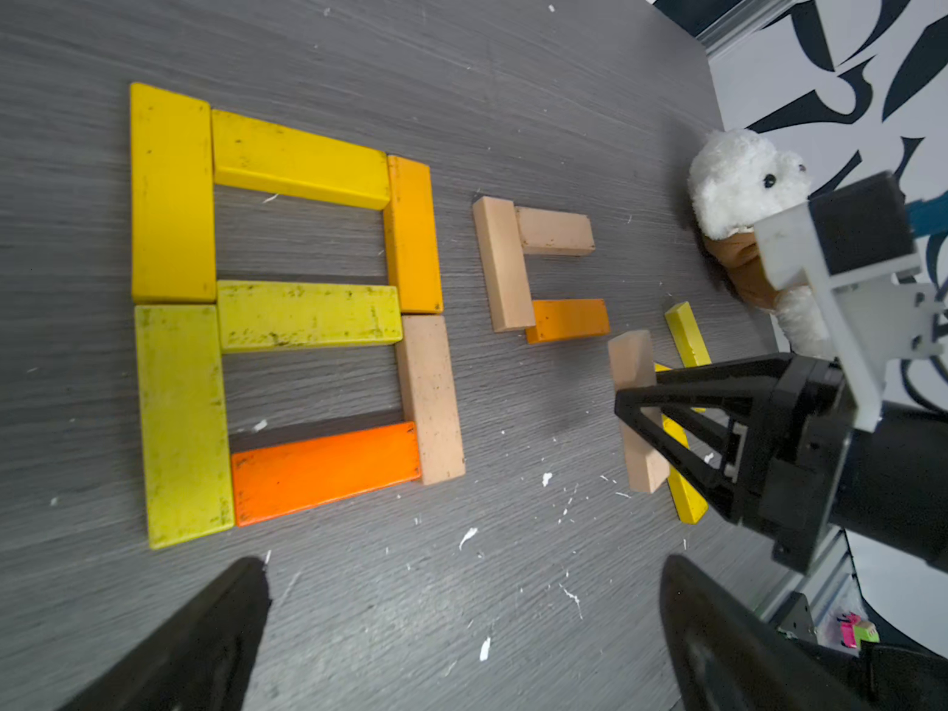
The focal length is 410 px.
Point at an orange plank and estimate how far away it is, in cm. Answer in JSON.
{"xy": [290, 478], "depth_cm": 18.4}
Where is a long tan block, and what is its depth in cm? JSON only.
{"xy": [497, 226], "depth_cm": 29.0}
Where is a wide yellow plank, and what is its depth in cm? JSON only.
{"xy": [176, 330], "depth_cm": 16.9}
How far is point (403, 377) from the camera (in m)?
0.232
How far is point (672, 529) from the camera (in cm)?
36.8
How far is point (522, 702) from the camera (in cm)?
24.8
